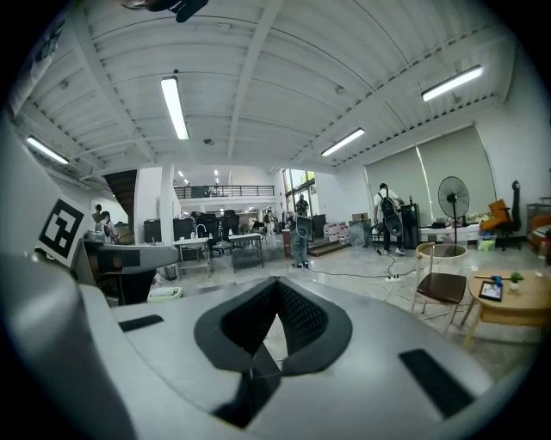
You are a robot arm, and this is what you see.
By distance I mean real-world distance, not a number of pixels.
| range point (372, 261) to point (347, 273) | 104 cm |
| depth offset point (288, 198) relative to point (326, 112) | 484 cm |
| which farther point (372, 261) vs point (241, 173) | point (241, 173) |
| point (244, 124) depth (from camera) | 281 cm |
| measured depth of point (342, 271) | 283 cm |
| estimated 3D distance, point (241, 173) to point (326, 112) | 520 cm |
| straight-line distance point (342, 271) to point (244, 124) | 433 cm |
